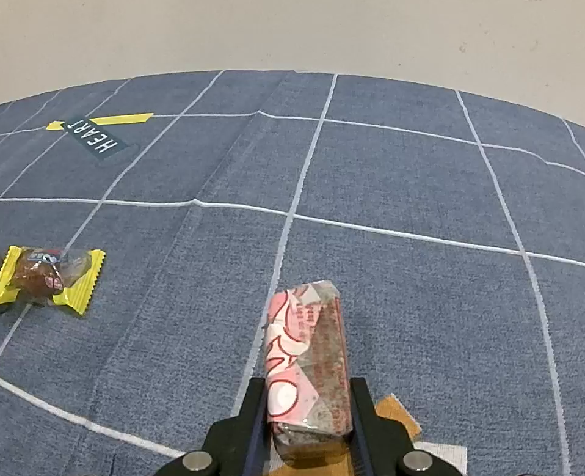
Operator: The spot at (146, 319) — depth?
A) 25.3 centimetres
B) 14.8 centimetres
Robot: B
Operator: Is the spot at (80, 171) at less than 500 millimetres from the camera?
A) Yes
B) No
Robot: A
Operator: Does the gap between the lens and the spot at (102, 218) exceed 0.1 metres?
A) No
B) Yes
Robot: B
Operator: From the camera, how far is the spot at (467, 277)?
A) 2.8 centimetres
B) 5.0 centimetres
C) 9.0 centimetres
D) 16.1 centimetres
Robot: D
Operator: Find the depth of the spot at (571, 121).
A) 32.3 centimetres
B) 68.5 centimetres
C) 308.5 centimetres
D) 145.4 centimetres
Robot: A
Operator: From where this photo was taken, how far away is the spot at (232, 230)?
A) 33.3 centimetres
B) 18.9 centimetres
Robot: B
